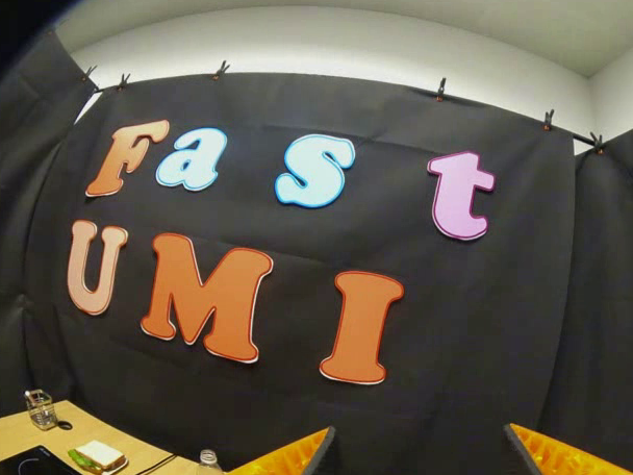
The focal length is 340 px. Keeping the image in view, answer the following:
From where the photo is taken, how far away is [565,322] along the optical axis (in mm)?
695

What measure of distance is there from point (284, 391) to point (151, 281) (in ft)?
1.795

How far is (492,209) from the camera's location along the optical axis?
0.861 metres

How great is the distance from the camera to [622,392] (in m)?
0.417

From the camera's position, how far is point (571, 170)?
83.3 centimetres

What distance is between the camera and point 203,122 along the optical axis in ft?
3.833

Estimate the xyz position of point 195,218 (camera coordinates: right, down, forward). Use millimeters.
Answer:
(-379, -76, 989)

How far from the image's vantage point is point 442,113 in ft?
3.309

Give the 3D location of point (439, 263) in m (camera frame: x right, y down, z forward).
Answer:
(0.326, 0.074, 0.840)

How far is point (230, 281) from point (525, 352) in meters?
0.828

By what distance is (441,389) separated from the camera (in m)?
0.722

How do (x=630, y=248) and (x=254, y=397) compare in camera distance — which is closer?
(x=630, y=248)

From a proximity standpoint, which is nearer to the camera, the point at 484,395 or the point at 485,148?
the point at 484,395

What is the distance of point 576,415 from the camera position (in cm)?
51.6

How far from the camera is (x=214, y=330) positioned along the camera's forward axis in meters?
0.884

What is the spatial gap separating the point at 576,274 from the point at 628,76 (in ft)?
7.485

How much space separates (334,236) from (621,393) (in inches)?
33.51

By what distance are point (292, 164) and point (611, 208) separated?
95.5cm

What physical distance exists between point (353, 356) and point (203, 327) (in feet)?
1.435

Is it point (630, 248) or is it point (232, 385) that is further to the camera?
point (232, 385)

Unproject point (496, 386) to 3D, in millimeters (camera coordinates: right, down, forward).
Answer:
(440, 432, 677)
